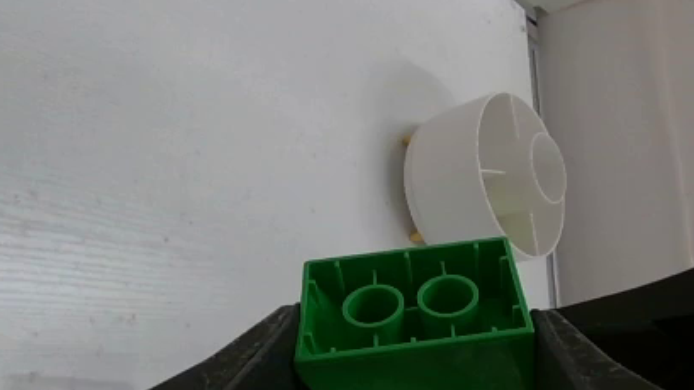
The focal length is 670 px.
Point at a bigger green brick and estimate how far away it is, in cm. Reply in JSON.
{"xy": [409, 329], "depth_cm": 14.5}
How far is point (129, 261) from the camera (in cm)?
37.8
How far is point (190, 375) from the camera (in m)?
0.104
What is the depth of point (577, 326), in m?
0.181
